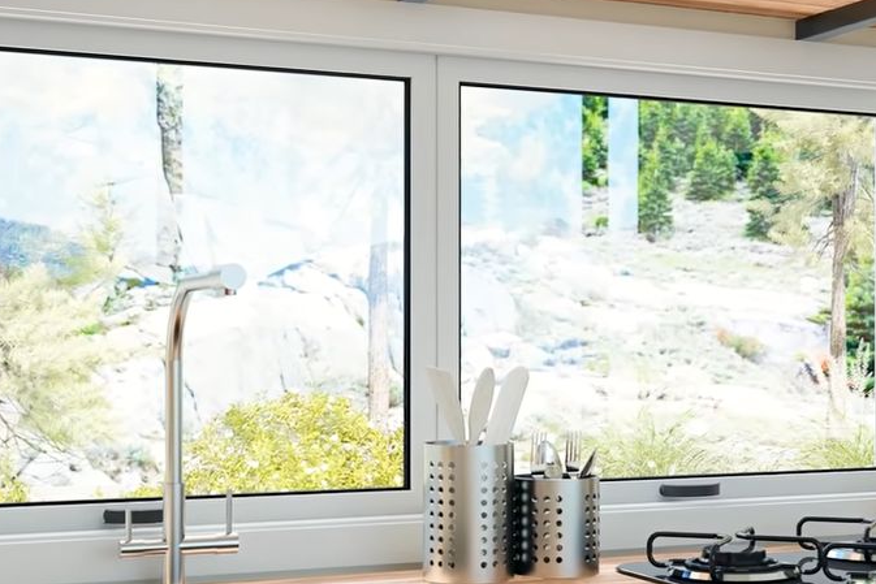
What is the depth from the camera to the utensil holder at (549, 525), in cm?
212.7
